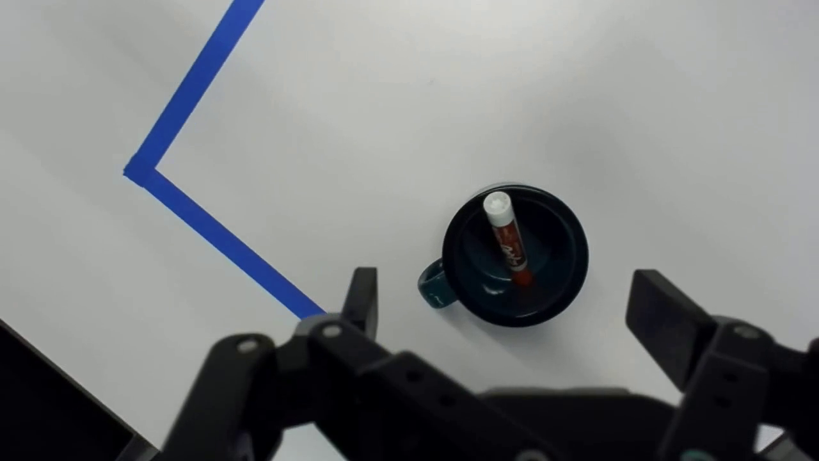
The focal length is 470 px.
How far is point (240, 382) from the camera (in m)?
0.095
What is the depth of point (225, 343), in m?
0.108
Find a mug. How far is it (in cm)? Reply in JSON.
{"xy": [468, 277], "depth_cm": 36.5}
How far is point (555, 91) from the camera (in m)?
0.393
